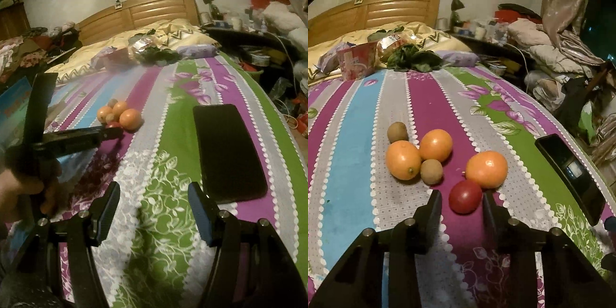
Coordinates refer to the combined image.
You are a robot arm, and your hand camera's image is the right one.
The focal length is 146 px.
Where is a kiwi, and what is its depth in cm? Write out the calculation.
Location: (431, 171)
Edge pixels: (431, 159), (431, 185)
Size in the image = 185 − 159 = 26 px
True size ≈ 2.4 cm
Depth = focal length × true size ÷ size in the image = 146 × 2.4 ÷ 26 = 13.5 cm
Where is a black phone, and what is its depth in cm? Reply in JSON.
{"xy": [570, 175], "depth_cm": 16.6}
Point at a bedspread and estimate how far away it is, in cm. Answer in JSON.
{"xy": [346, 147], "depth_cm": 13.6}
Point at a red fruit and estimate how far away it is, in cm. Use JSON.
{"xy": [465, 200], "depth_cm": 11.2}
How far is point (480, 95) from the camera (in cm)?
26.0
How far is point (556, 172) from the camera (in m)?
0.173
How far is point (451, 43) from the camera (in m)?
0.453
